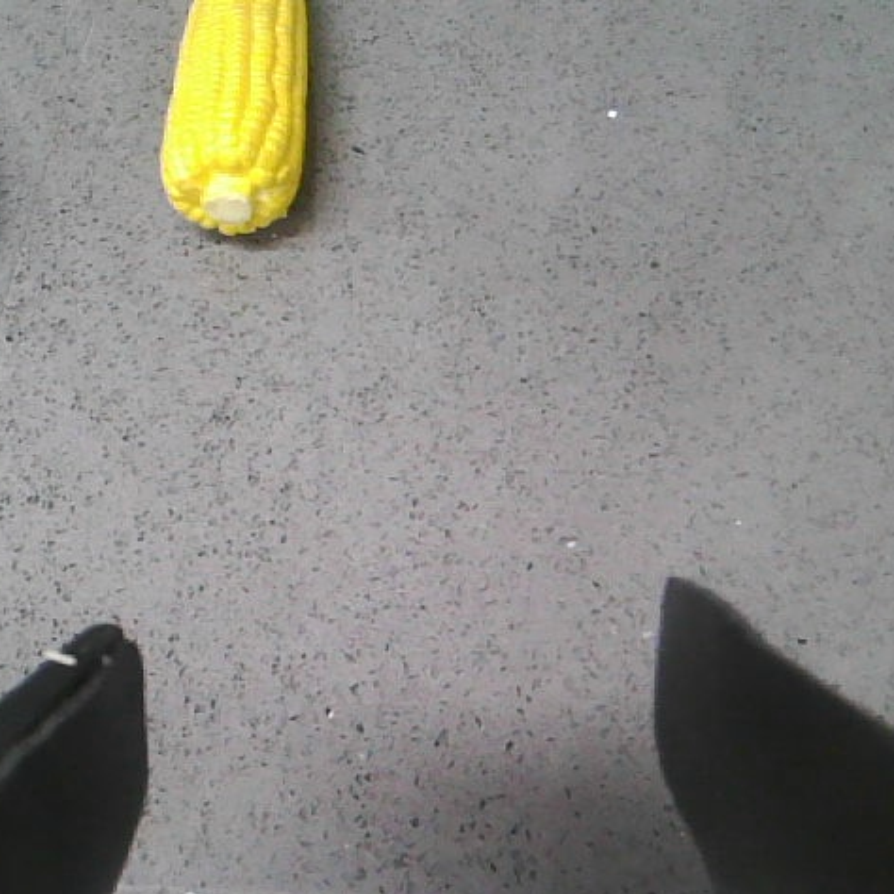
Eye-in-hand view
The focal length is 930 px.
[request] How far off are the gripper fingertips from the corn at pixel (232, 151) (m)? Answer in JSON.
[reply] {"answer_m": 0.244}
